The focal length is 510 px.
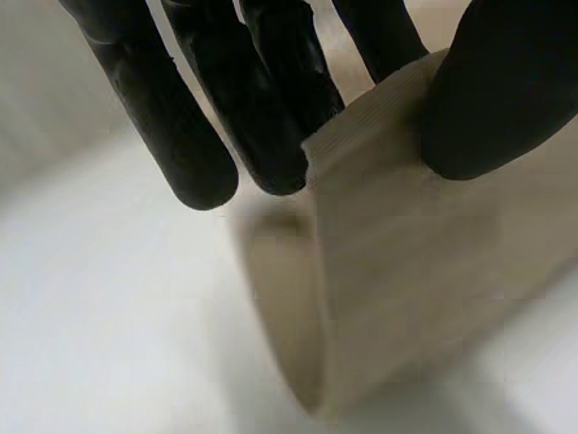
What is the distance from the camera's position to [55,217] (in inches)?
22.51

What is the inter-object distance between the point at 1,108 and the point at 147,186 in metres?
0.299

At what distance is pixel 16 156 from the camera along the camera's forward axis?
27.64 inches

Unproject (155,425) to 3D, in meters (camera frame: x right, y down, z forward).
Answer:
(-0.067, 0.106, 0.269)

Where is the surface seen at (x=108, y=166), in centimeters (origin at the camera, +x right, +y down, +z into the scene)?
(-21.6, -6.1, 63.5)

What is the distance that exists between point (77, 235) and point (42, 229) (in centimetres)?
9.2

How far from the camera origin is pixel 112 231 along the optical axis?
455 mm

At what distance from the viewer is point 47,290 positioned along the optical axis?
16.53 inches

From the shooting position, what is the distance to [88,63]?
0.678 metres

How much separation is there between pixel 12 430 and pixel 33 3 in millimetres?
523

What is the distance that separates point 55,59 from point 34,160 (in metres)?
0.138

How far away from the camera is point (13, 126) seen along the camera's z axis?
68.6cm

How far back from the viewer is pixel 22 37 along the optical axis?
64.7 centimetres

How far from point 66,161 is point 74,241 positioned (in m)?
0.279

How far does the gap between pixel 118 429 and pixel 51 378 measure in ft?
0.257

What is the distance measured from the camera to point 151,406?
27.5 centimetres

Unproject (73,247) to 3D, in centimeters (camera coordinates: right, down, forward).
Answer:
(-18.9, 2.6, 47.0)

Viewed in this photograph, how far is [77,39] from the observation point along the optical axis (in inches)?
26.08
